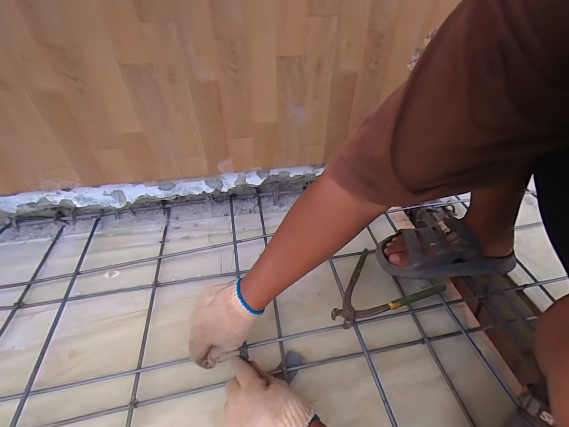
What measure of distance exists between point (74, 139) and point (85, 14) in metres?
0.215

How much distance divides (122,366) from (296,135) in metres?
0.533

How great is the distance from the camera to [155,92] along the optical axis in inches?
19.30

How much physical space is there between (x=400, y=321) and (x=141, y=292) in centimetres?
52.2

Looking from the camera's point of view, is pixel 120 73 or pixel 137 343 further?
pixel 137 343

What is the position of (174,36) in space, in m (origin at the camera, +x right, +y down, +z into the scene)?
(-0.165, -0.266, 0.427)

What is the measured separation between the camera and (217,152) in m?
0.578

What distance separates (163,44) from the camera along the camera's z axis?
1.426 ft

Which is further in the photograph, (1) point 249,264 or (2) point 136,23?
(1) point 249,264

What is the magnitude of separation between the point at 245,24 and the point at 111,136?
31.0 cm

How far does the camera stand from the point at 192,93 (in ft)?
1.628

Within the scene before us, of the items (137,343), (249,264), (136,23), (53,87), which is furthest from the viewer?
(249,264)

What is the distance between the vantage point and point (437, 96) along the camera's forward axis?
22.9 cm

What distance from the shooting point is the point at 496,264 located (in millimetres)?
548

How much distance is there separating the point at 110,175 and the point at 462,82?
60.7 centimetres

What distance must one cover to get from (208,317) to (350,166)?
29.2 cm

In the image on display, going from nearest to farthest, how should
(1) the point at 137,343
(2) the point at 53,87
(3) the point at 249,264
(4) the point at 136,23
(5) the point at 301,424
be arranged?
(5) the point at 301,424, (4) the point at 136,23, (2) the point at 53,87, (1) the point at 137,343, (3) the point at 249,264

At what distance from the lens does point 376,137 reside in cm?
27.8

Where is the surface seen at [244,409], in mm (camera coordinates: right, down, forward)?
(-51, 252, 366)

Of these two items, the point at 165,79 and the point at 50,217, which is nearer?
the point at 165,79

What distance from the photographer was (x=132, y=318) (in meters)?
0.555

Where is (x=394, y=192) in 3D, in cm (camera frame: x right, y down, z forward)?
(11.3, -2.2, 29.0)

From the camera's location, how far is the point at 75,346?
0.517 meters
